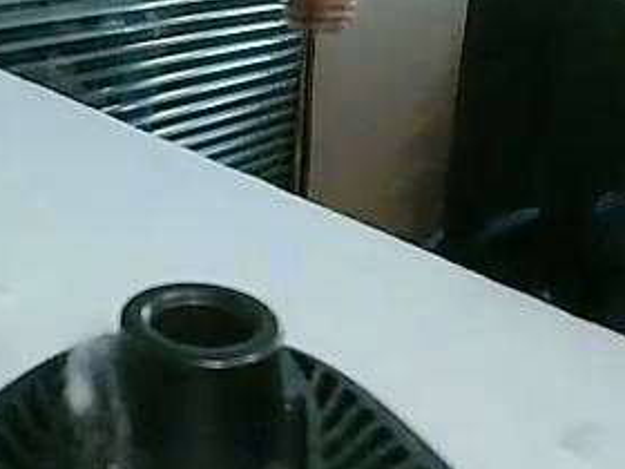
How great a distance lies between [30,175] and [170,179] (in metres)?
0.079

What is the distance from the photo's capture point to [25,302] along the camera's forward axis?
0.417 meters

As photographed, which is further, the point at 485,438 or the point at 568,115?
the point at 568,115

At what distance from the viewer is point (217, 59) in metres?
1.354

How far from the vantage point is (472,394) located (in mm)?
427

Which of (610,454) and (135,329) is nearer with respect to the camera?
(135,329)

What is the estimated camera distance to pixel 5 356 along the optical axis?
1.244ft

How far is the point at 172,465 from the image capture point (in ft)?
0.378

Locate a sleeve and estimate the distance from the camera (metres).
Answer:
[195, 454], 0.115 metres

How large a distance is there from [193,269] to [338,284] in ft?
0.232

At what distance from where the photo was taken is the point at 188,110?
133.4cm

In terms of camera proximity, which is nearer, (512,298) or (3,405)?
(3,405)

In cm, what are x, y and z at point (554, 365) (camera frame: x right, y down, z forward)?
(10.7, 5.8, 46.4)

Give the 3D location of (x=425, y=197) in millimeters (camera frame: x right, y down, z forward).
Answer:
(223, -74, 2035)

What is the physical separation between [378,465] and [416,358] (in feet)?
1.118

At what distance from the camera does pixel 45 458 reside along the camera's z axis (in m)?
0.104

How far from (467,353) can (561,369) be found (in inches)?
1.66

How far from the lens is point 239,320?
125mm
